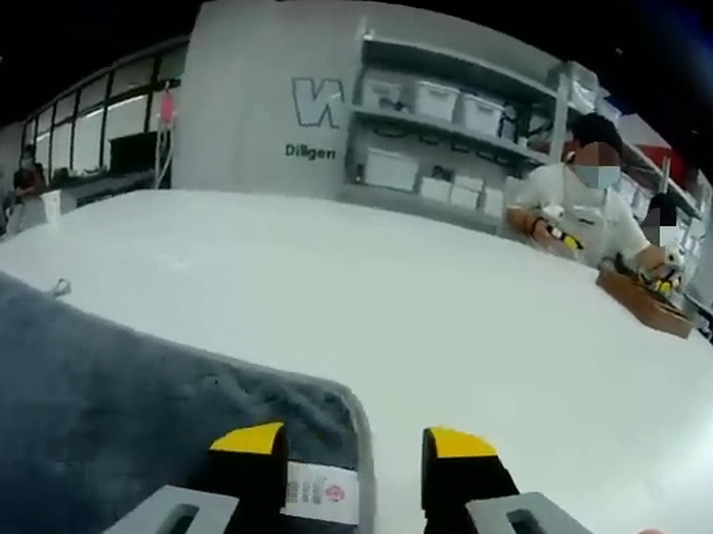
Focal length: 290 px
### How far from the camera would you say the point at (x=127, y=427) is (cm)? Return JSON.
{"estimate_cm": 10.5}

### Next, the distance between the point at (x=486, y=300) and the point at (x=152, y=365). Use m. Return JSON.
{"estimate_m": 0.388}

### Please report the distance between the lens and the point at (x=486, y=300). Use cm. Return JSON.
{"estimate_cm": 37.0}

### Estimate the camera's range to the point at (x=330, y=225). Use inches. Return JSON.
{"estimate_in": 24.0}

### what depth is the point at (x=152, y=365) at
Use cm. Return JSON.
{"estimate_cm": 15.5}

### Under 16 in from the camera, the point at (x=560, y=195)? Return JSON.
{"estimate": false}

